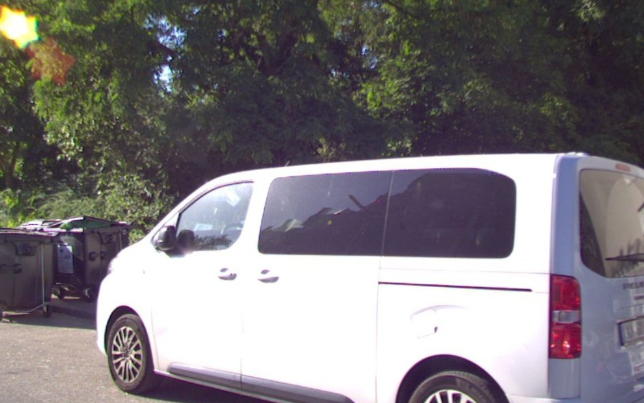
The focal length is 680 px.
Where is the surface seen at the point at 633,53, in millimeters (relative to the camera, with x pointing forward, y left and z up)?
(21914, -9991, 4586)

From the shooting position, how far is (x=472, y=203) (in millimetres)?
3828

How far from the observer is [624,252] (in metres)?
3.65

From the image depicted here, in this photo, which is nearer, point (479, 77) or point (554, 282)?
point (554, 282)

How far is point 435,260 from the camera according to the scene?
386cm

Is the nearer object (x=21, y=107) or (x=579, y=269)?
(x=579, y=269)

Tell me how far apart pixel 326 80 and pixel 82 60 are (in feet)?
14.1

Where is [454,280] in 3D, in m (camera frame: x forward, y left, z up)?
(3.73, -0.73, -0.42)

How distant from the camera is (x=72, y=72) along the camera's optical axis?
1308 centimetres

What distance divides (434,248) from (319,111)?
9.43 m

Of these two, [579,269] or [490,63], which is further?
[490,63]

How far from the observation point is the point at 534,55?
59.8 feet

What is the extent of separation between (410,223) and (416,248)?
15cm

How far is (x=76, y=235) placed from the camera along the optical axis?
11433 mm

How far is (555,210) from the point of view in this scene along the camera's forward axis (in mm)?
3477

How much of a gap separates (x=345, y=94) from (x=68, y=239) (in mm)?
7157

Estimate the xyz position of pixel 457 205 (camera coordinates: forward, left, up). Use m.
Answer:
(3.66, -0.73, -0.02)

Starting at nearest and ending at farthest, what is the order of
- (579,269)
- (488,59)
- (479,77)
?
(579,269), (479,77), (488,59)

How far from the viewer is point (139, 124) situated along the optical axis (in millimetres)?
14301

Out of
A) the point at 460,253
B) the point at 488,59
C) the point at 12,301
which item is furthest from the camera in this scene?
the point at 488,59

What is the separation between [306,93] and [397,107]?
6.84 metres

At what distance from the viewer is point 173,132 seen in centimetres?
1282

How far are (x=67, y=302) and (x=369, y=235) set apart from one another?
864cm
